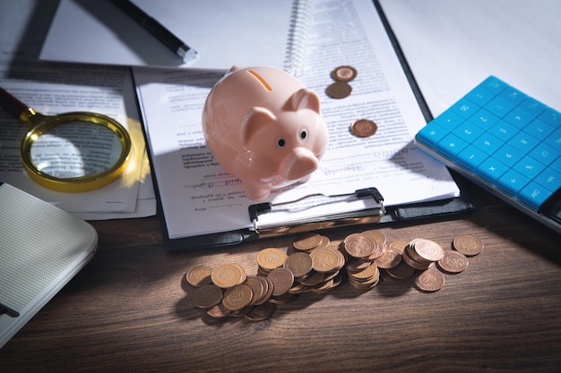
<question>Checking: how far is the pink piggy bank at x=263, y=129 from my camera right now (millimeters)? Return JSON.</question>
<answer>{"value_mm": 539}</answer>
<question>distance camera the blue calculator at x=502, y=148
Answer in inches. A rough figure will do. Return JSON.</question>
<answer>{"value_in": 24}</answer>
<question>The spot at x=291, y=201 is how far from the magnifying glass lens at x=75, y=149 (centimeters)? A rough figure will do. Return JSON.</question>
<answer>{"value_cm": 17}</answer>
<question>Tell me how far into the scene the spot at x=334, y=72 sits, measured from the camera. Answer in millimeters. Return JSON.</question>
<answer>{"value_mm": 689}</answer>
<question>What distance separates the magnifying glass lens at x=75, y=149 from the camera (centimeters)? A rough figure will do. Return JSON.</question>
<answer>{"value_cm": 63}</answer>
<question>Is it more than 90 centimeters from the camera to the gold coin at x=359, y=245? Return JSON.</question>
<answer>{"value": false}</answer>
